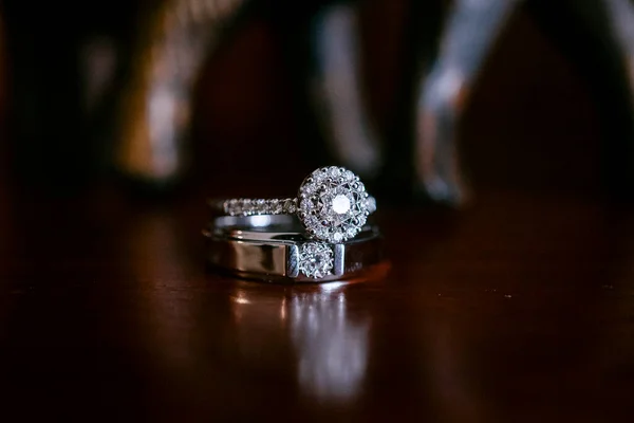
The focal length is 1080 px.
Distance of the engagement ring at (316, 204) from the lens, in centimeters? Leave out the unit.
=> 12.9
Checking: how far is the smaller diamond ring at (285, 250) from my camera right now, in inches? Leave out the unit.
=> 4.9
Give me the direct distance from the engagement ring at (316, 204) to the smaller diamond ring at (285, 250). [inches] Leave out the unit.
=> 0.3
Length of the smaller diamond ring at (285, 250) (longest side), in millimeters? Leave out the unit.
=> 21
